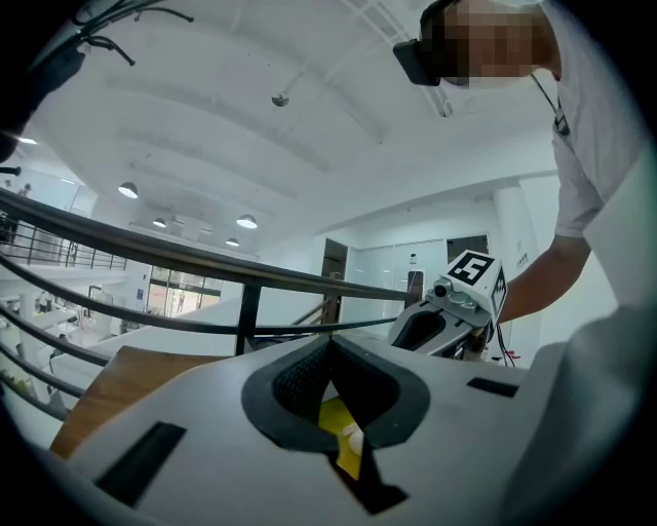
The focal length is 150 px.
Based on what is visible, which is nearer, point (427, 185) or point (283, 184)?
point (427, 185)

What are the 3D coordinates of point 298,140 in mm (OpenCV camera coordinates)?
(-777, -2798, 2963)

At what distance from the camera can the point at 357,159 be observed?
306.2 centimetres

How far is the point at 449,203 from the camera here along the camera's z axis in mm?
3473

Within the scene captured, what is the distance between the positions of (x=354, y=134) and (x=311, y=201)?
2035 mm

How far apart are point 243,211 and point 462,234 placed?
724.2 cm

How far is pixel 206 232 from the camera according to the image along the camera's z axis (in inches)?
222.52

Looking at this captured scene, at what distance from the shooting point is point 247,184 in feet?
13.973

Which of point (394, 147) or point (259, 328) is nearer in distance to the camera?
point (259, 328)

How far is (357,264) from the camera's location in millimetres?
5391

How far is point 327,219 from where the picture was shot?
3.426 metres

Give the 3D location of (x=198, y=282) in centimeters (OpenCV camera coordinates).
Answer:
(-586.0, 85.6, 554.8)

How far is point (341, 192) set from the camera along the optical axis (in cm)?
325.4

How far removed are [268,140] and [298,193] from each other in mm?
2072

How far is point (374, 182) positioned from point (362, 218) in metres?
0.704

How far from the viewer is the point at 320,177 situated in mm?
4027

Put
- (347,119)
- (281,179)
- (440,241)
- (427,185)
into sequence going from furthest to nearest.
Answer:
1. (281,179)
2. (440,241)
3. (347,119)
4. (427,185)
